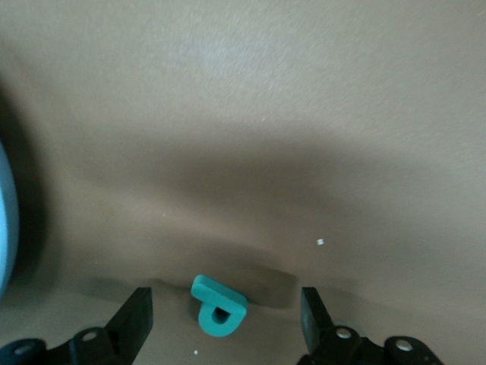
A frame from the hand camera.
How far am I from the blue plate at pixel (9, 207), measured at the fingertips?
Approximately 11 cm.
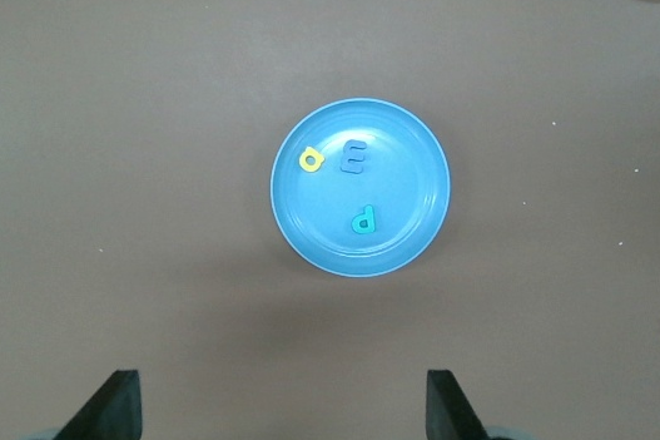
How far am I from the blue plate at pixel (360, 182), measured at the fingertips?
Approximately 40 cm.
